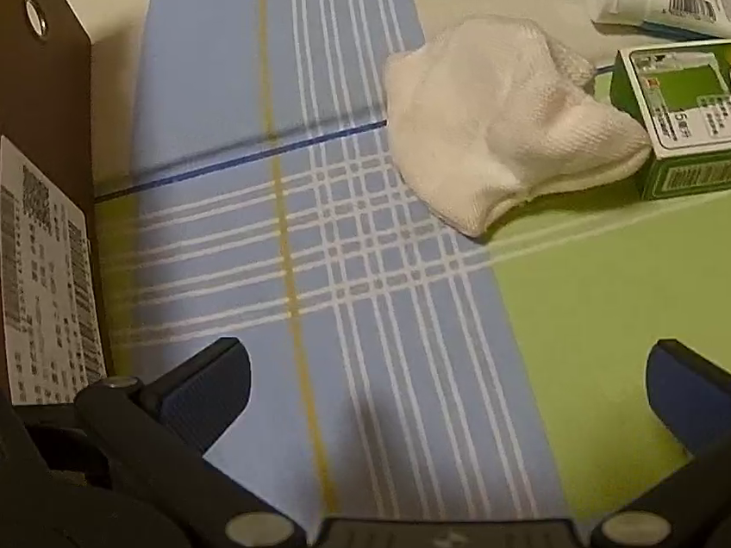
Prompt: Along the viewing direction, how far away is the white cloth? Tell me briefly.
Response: Seen from the camera, the white cloth lies at a depth of 21.5 cm.

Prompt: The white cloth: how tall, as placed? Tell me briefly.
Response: The white cloth rises 5.4 cm from the tabletop.

